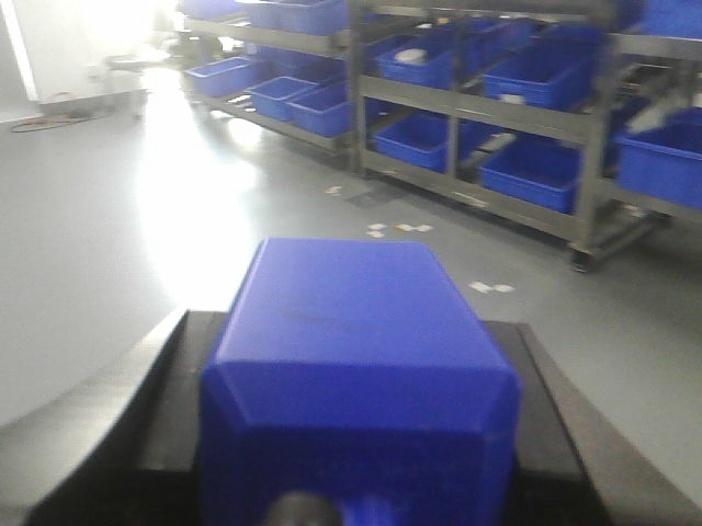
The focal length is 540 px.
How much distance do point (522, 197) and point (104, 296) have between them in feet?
5.60

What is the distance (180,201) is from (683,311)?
2.22 m

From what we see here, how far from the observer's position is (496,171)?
245.4 centimetres

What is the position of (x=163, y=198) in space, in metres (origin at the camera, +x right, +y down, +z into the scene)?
(-0.896, -0.205, 2.796)

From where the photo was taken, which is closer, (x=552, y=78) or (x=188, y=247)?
(x=552, y=78)

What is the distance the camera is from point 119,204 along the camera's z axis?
2.75 metres

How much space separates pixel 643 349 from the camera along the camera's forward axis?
1644 mm

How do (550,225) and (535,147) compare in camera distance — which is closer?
(550,225)

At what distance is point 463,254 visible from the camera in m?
2.21

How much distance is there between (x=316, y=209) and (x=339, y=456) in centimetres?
258.1

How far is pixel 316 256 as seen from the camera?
0.11 metres

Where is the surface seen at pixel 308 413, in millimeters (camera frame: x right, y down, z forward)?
(-4, 21, 67)

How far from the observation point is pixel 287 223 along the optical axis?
8.264 ft

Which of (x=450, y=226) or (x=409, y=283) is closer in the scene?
(x=409, y=283)

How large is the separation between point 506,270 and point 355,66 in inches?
51.78

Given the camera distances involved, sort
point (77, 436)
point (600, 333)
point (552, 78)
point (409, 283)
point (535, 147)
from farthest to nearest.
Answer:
1. point (535, 147)
2. point (552, 78)
3. point (600, 333)
4. point (409, 283)
5. point (77, 436)

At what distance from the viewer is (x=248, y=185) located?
115.84 inches

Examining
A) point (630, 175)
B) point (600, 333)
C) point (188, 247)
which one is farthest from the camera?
point (188, 247)

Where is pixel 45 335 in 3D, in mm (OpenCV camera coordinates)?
(-964, 320, 1802)

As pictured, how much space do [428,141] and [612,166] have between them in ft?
3.67

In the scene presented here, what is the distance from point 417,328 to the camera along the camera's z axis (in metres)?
0.08

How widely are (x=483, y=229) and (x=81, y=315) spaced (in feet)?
5.41

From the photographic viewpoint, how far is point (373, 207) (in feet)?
8.70
